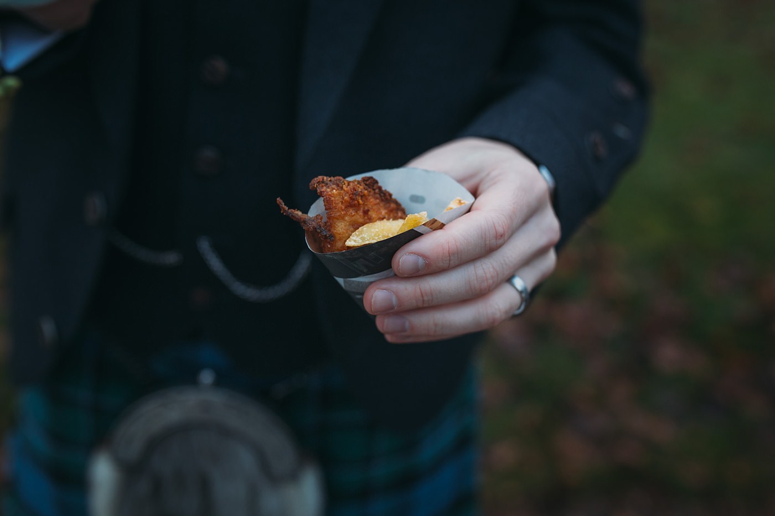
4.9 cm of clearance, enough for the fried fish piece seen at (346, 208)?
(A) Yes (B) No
(A) Yes
